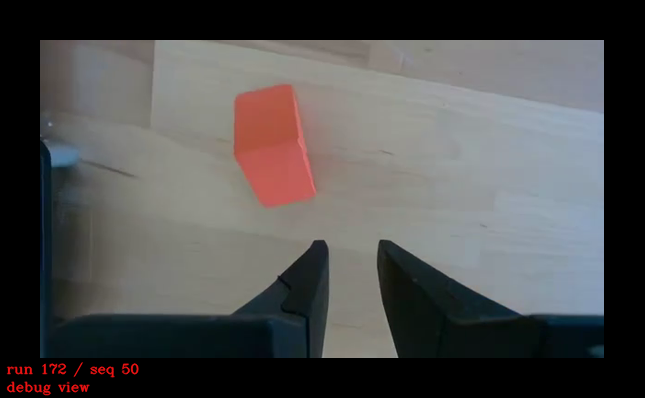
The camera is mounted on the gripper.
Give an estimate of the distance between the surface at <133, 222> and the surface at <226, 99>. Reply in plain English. 0.087 m
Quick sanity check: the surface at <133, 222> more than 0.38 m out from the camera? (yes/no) No
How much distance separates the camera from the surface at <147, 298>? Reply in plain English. Close to 0.176 m.
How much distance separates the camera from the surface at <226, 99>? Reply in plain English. Somewhere near 0.151 m.
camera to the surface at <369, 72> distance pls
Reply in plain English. The depth is 0.148 m.
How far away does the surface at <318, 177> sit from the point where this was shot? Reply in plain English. 0.159 m from the camera.
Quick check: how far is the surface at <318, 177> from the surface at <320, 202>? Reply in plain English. Around 0.014 m.
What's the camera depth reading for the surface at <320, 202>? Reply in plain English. 0.162 m, roughly.
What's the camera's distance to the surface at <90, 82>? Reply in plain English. 0.151 m or so.
